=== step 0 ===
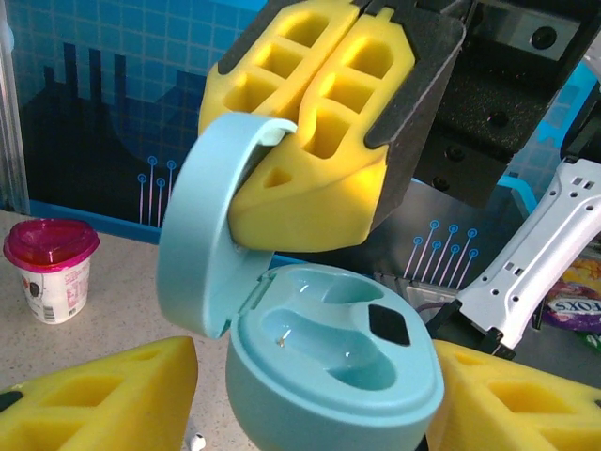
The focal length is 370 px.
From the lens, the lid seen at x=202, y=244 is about 7.1 cm away.
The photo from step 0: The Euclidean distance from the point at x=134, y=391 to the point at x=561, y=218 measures 40.4 cm.
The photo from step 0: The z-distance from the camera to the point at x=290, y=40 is 9.9 cm.
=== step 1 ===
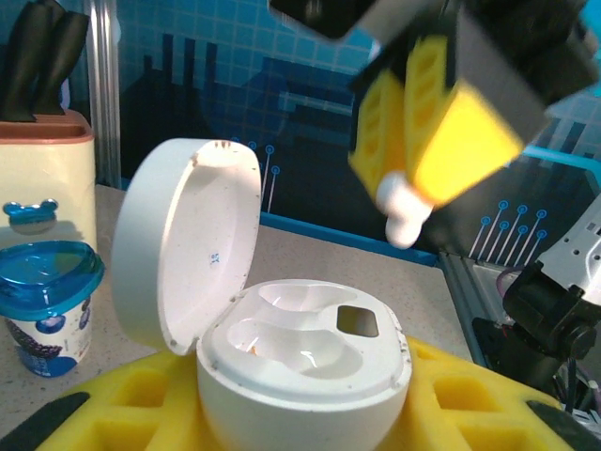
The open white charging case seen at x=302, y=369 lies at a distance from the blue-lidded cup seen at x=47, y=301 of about 32.6 cm.
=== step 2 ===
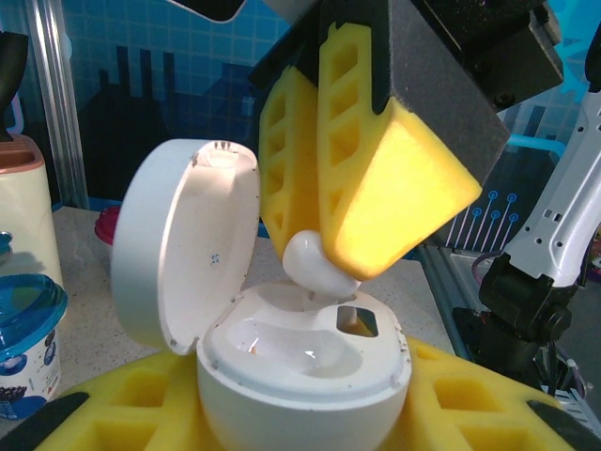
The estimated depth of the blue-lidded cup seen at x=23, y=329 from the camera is 30.0 cm.
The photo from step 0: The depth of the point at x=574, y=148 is 36.4 cm.
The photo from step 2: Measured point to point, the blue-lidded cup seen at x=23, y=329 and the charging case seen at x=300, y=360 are 33.5 cm apart.
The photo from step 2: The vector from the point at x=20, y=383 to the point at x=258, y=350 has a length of 36.0 cm.
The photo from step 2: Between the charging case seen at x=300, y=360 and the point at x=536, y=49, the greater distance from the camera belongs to the point at x=536, y=49.
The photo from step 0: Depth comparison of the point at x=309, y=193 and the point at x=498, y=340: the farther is the point at x=498, y=340.
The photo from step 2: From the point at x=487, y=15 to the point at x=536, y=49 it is 1.7 cm.
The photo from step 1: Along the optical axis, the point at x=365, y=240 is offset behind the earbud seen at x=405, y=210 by 63.9 cm.
